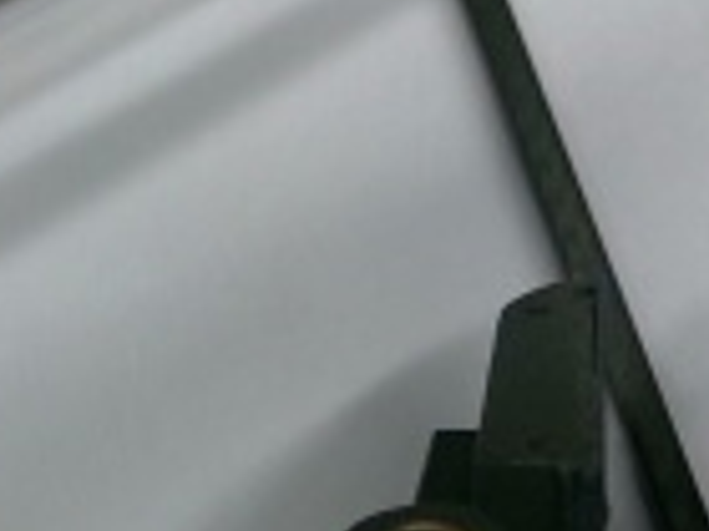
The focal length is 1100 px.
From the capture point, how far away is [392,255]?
136 mm

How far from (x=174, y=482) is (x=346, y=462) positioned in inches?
0.75

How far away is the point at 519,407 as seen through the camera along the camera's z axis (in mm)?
80

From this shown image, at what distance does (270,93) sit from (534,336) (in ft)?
0.23

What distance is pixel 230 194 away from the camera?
143 millimetres

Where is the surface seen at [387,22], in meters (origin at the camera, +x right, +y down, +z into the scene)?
(0.005, -0.033, 0.151)

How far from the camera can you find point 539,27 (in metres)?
0.15

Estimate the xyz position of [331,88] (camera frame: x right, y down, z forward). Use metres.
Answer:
(-0.002, -0.023, 0.148)

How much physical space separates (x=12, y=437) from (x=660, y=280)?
7.6 cm

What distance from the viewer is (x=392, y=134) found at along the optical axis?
14.4cm

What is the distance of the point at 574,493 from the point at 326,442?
0.06 m

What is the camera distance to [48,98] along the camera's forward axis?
6.01 inches

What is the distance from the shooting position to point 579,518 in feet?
0.24

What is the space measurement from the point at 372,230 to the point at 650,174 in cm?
3.6

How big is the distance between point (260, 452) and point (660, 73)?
7.0cm

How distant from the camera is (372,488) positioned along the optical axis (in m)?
0.12

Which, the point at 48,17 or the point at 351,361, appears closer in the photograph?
the point at 351,361

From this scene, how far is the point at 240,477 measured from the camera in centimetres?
12.7

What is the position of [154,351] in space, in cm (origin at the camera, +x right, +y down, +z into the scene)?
(-2.2, 1.0, 13.5)

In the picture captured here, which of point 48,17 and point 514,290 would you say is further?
point 48,17
